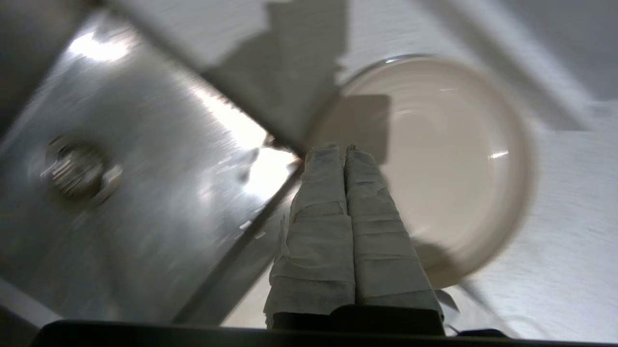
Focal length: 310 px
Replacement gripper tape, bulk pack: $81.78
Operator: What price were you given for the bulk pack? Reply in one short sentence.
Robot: The bulk pack costs $81.78.
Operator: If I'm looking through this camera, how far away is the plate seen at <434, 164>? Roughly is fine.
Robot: 29 cm.
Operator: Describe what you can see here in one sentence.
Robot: Two gripper fingers wrapped in pale tape reach over a light-coloured surface, with a shiny metal sink on the left and a round, pale plate or shallow bowl on the right.
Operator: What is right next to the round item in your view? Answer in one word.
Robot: Sink
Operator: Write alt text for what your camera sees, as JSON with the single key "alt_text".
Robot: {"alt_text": "A gripper with two wrapped fingers above a pale round plate beside a metal sink"}
